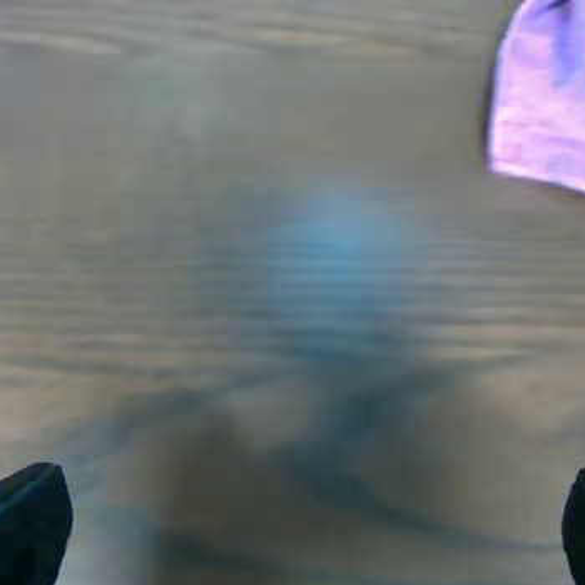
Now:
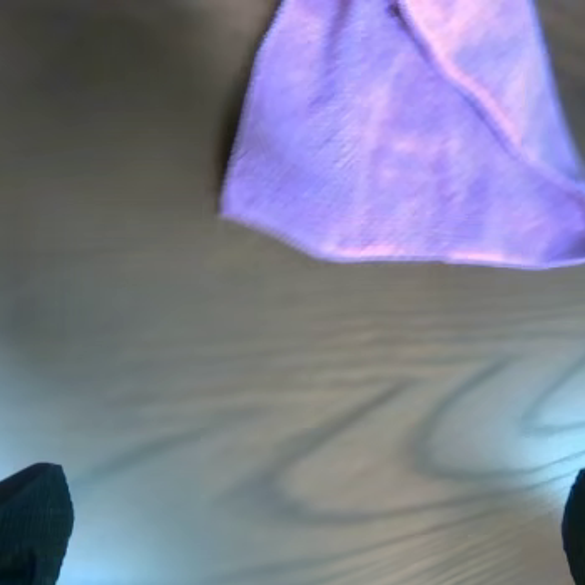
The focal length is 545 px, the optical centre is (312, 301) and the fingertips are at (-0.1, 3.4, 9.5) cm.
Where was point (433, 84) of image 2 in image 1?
out of view
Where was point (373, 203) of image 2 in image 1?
out of view
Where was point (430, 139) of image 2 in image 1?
out of view
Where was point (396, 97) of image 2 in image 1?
out of view
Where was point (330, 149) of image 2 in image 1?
[584, 117]
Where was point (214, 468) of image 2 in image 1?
[530, 405]
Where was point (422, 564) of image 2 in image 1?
out of view
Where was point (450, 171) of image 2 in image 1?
out of view
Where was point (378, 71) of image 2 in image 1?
out of view
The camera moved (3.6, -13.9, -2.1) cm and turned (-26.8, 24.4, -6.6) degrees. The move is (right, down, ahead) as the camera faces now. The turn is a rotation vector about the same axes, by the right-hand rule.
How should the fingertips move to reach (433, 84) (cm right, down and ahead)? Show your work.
Same point in image 1: out of view, so can't triangulate
Depth ~ 30.3 cm
Right of the camera ~ 6.8 cm
Down from the camera ~ -12.2 cm
From the fingertips = (right, down, depth) - fingertips = (6.8, -12.2, 30.3) - (-0.1, 3.4, 9.5) = (6.9, -15.6, 20.8) cm
Would the fingertips close on that exact spot? no
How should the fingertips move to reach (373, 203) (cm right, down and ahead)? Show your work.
Same point in image 1: out of view, so can't triangulate
Depth ~ 28.5 cm
Right of the camera = (x - centre x) * depth / focal length = (373 - 312) * 28.5 / 545 = 3.2 cm
Down from the camera = (y - centre y) * depth / focal length = (203 - 301) * 28.5 / 545 = -5.1 cm
From the fingertips = (right, down, depth) - fingertips = (3.2, -5.1, 28.5) - (-0.1, 3.4, 9.5) = (3.3, -8.5, 19.0) cm
Would the fingertips close on that exact spot? no
